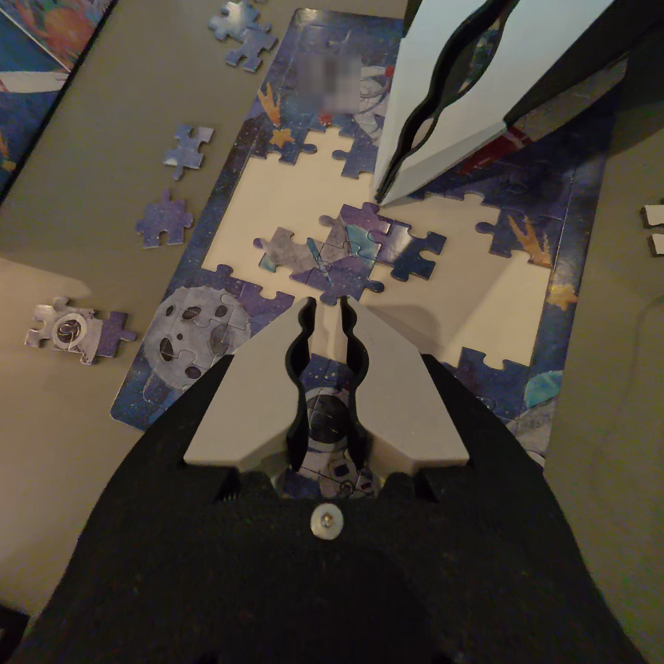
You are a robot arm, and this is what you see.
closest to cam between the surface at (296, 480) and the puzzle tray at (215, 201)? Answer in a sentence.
The nearer one is the surface at (296, 480).

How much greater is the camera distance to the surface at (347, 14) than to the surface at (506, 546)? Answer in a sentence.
It's 14.9 cm deeper.

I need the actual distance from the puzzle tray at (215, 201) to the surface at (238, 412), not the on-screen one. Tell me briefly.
Close to 15.4 cm.

